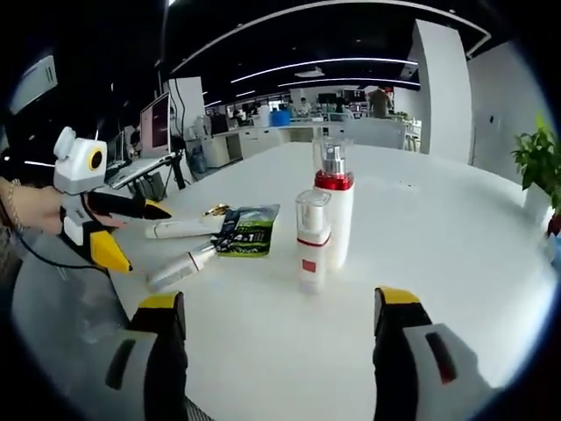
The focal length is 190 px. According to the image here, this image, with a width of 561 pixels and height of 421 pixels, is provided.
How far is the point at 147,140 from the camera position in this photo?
625 millimetres

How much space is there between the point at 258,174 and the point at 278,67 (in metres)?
4.84

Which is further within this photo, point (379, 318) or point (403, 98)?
point (403, 98)

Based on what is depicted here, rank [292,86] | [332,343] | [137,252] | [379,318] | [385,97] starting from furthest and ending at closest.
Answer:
[292,86] > [385,97] > [137,252] > [332,343] > [379,318]

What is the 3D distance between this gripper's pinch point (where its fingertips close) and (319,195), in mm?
80

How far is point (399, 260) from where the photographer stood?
0.22 metres

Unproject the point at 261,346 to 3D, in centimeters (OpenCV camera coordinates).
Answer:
(-1.8, 13.8, 14.9)

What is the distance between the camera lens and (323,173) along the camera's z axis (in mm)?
179

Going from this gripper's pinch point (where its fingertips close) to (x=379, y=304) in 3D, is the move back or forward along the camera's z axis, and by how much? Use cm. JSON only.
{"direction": "back", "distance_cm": 5.3}

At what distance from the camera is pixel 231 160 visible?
3.80 metres

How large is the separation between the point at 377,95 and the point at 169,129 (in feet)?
13.06

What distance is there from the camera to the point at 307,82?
4.50 meters

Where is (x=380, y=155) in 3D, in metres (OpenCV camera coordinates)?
(0.458, -0.243, 0.716)

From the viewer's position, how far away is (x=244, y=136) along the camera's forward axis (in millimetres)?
2901

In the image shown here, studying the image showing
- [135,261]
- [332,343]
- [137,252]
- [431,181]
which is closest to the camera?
[332,343]

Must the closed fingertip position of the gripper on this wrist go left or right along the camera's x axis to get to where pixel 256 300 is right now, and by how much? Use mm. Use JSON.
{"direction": "left", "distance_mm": 39}

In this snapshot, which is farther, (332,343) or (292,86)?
(292,86)

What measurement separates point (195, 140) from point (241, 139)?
137.1cm

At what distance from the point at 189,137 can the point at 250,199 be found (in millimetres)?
4000

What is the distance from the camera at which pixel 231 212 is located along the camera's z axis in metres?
0.40

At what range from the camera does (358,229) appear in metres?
0.30

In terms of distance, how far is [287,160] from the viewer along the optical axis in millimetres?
745

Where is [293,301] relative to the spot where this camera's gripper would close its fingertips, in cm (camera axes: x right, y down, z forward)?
(0.5, 5.2, 6.9)

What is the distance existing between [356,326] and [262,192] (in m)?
0.39

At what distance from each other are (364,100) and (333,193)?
5.06m

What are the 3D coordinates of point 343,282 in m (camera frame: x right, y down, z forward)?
(0.080, 0.092, 0.208)
